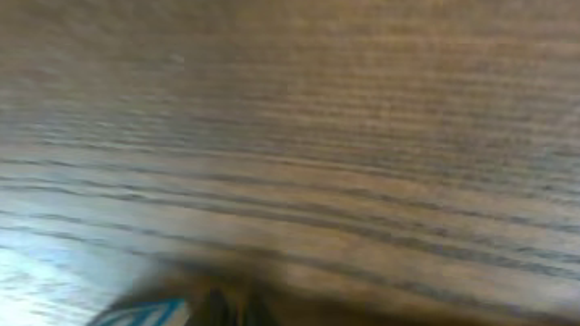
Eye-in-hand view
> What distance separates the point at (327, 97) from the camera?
0.124 m
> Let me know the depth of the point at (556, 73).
0.114 m
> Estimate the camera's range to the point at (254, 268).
0.140 m
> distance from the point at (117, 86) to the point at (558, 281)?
0.115 m
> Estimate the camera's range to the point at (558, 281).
0.125 m
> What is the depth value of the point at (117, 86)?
0.135 m
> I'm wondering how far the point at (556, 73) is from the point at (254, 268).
0.084 m
